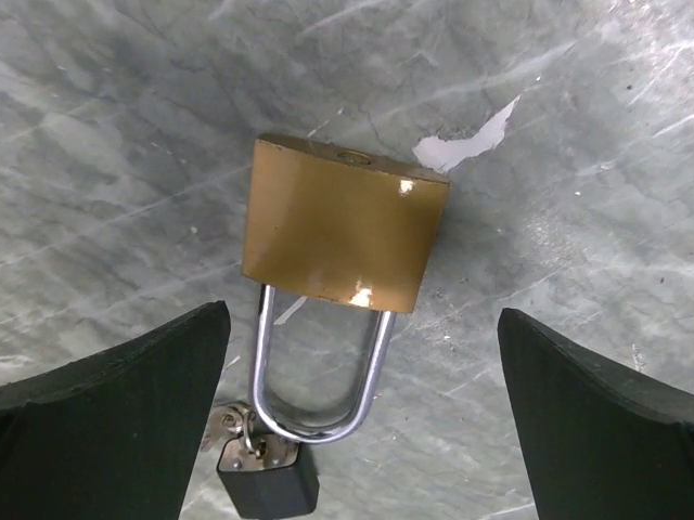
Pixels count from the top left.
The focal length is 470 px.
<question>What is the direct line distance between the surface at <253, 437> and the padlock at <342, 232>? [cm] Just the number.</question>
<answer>10.4</answer>
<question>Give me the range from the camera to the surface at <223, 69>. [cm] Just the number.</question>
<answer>14.0</answer>
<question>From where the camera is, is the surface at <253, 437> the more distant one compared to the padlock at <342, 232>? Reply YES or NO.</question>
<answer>YES</answer>
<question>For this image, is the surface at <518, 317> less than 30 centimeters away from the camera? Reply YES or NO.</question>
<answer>YES</answer>
